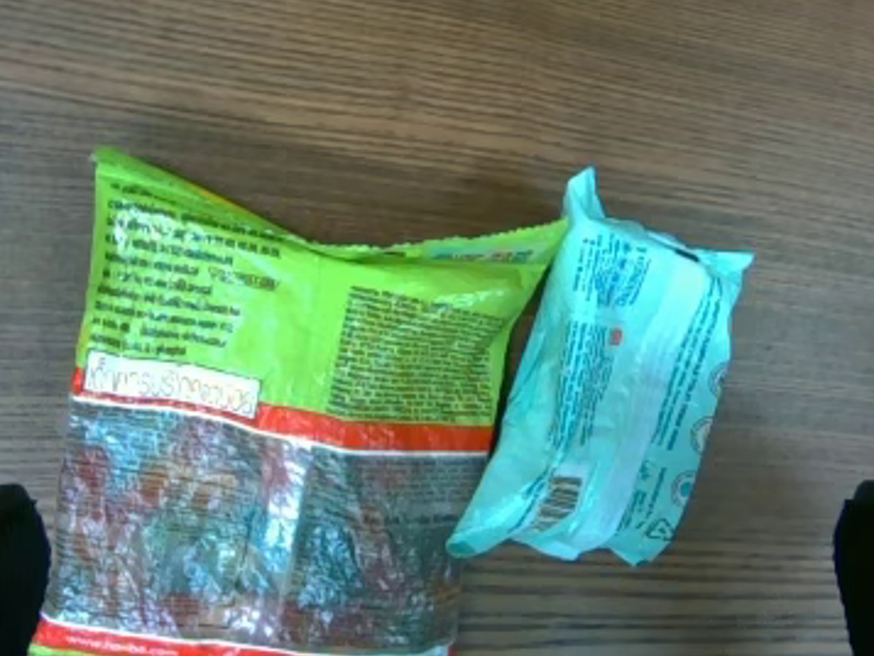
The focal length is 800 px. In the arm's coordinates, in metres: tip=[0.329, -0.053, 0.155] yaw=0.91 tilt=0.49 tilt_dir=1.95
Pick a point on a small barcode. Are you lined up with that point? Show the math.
Small barcode: at (559, 503)
Where the gripper would land: (314, 346)
Gap right in the image ≈ 0.075 m
Gap up in the image ≈ -0.051 m
Image right, in the arm's axes = (cos(yaw), sin(yaw)) = (cos(0.91), sin(0.91)) = (0.614, 0.790)
Image up, in the arm's axes = (-sin(yaw), cos(yaw)) = (-0.790, 0.614)
Move = gap right × image right + gap up × image up = 0.075 × (0.614, 0.790) + (-0.051) × (-0.790, 0.614) = (0.086, 0.028) m
Goal = tip + move = (0.329, -0.053) + (0.086, 0.028) = (0.415, -0.025) m
Length of the move = √(0.086² + 0.028²) = 0.090 m
Lined up (within 0.02 m)? 0.090 ≥ 0.02, so no
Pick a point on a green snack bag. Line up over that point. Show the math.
Green snack bag: at (287, 375)
Where the gripper would land: (314, 346)
Gap right in the image ≈ -0.007 m
Gap up in the image ≈ -0.008 m
Image right, in the arm's axes = (cos(yaw), sin(yaw)) = (cos(0.91), sin(0.91)) = (0.614, 0.790)
Image up, in the arm's axes = (-sin(yaw), cos(yaw)) = (-0.790, 0.614)
Move = gap right × image right + gap up × image up = -0.007 × (0.614, 0.790) + (-0.008) × (-0.790, 0.614) = (0.002, -0.010) m
Goal = tip + move = (0.329, -0.053) + (0.002, -0.010) = (0.331, -0.063) m
Length of the move = √(0.002² + (-0.010)²) = 0.010 m
Lined up before the move (within 0.02 m)? 0.010 < 0.02, so yes
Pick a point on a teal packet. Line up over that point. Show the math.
Teal packet: at (593, 468)
Where the gripper would land: (314, 346)
Gap right in the image ≈ 0.086 m
Gap up in the image ≈ -0.040 m
Image right, in the arm's axes = (cos(yaw), sin(yaw)) = (cos(0.91), sin(0.91)) = (0.614, 0.790)
Image up, in the arm's axes = (-sin(yaw), cos(yaw)) = (-0.790, 0.614)
Move = gap right × image right + gap up × image up = 0.086 × (0.614, 0.790) + (-0.040) × (-0.790, 0.614) = (0.084, 0.043) m
Goal = tip + move = (0.329, -0.053) + (0.084, 0.043) = (0.413, -0.010) m
Length of the move = √(0.084² + 0.043²) = 0.094 m
Lined up before the move (within 0.02 m)? 0.094 ≥ 0.02, so no
